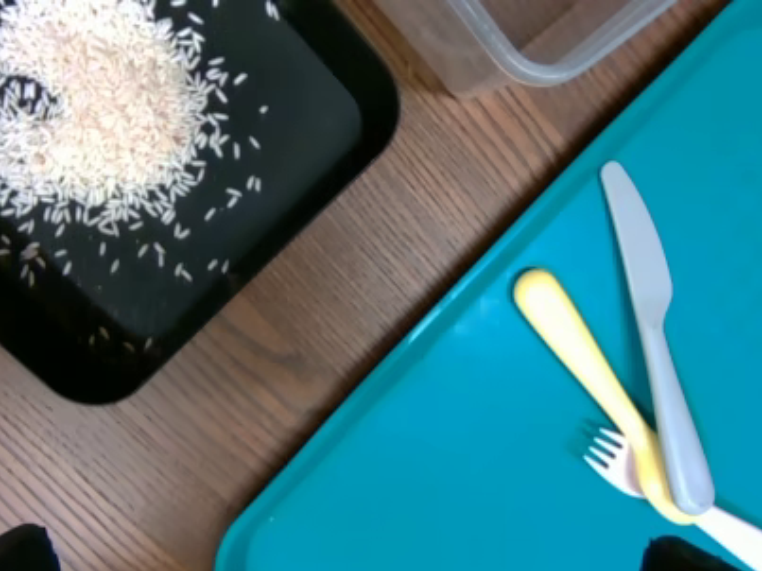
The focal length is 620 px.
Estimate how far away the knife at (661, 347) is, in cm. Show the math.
Actual size ≈ 18.1 cm
Opposite edges: (621, 165), (699, 514)
Size in pixels = √((699 − 621)² + (514 − 165)²) = 358 px
Distance = focal length × actual size ÷ size in pixels = 620 × 18.1 ÷ 358 = 31.3 cm
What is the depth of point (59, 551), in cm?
30.5
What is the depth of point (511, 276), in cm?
29.6
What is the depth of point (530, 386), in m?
0.31
